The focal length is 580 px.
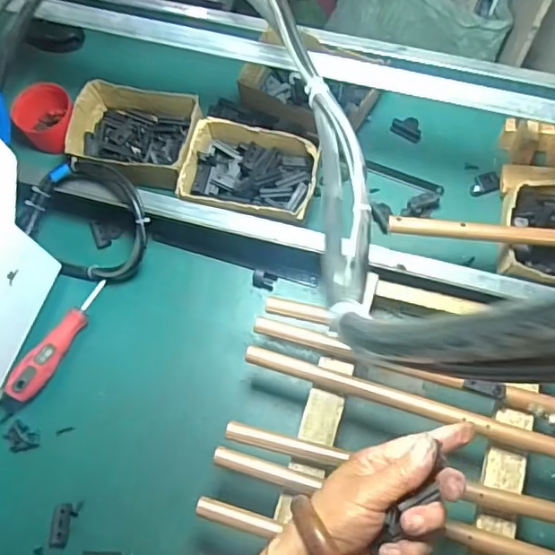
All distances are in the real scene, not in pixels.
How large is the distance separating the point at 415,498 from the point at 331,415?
14.1 cm

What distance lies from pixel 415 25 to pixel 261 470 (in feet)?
2.382

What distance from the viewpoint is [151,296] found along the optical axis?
0.633m

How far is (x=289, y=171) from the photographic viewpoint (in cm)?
63.1

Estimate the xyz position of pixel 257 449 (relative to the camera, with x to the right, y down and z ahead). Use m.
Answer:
(-0.017, 0.152, 0.511)

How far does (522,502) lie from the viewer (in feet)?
1.550

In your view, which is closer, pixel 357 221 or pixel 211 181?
pixel 357 221

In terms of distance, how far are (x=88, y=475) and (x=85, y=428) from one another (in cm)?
4.7

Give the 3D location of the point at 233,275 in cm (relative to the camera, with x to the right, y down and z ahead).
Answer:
(-4.7, -0.2, 62.1)

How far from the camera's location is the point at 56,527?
21.62 inches

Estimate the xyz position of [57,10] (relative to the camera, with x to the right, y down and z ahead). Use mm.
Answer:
(-214, -261, 570)

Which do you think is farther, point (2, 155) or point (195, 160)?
point (195, 160)

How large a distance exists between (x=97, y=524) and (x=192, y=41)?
18.43 inches

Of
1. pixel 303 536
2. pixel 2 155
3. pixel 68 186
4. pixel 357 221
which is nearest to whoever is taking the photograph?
pixel 303 536

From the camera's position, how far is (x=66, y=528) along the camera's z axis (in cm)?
55.1

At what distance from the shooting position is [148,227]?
2.003 feet

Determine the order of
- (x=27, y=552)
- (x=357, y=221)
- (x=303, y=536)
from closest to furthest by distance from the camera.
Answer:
(x=303, y=536) → (x=357, y=221) → (x=27, y=552)

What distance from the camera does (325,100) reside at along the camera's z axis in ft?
1.445

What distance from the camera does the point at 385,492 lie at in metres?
0.381

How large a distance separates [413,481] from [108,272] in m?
0.391

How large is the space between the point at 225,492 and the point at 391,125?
440 mm

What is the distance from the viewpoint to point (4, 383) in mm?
591

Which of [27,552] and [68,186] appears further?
[68,186]
